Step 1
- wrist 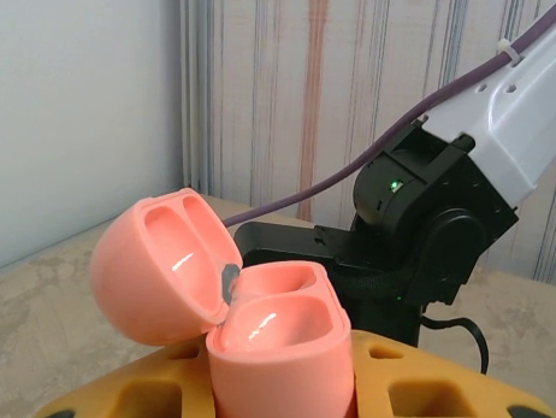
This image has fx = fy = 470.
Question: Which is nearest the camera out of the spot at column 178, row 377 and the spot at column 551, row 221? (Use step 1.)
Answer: the spot at column 178, row 377

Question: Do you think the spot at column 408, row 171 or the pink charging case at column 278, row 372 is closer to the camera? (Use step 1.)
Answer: the pink charging case at column 278, row 372

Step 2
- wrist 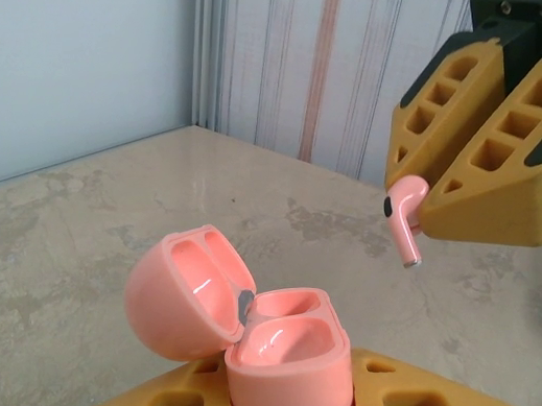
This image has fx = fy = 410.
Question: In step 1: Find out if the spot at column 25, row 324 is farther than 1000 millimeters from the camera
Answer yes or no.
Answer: no

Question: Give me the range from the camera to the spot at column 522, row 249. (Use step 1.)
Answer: 733 millimeters

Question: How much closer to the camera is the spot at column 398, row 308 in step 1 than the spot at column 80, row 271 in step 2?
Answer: 143 millimeters

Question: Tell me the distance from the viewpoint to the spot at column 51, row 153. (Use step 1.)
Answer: 761 millimeters

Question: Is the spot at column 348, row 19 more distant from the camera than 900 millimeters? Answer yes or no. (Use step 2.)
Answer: no

